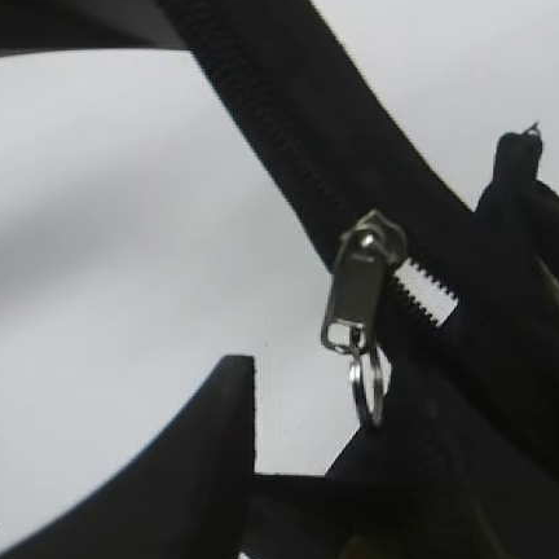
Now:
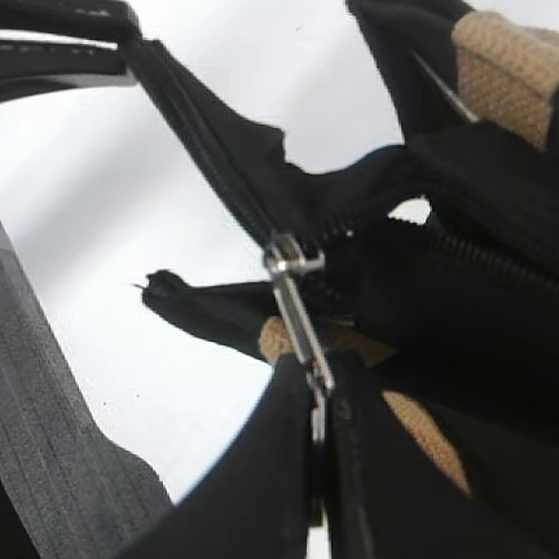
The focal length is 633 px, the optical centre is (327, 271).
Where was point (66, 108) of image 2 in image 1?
out of view
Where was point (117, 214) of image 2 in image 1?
[27, 281]
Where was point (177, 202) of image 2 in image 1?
[109, 285]
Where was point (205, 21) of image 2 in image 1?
[184, 101]
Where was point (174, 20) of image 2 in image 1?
[148, 90]
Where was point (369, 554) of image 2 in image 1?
on the gripper
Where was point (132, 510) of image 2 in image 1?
out of view
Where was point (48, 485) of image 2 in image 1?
out of view
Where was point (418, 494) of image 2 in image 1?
on the gripper
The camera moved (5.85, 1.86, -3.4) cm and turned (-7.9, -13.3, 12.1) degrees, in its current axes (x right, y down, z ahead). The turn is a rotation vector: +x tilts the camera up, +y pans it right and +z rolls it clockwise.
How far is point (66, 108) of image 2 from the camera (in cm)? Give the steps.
Same point in image 1: out of view, so can't triangulate
Depth by eye ≈ 47.7 cm
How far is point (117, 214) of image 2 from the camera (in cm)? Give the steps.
Same point in image 1: (27, 281)
Lens distortion: small
With the camera's turn undone = (27, 281) rotated by (7.9, 13.3, -12.1) degrees = (190, 240)
Shift in x = 190 − 117 = 73 px
Pixels from centre = 190 − 327 = -137 px
Depth = (focal length × move right − pixels from centre × move ahead) / shift = (633 × 5.85 − (-137) × (-3.4)) / 73 = (3703.05 − 465.8) / 73 = 3237.25 / 73 = 44.3 cm
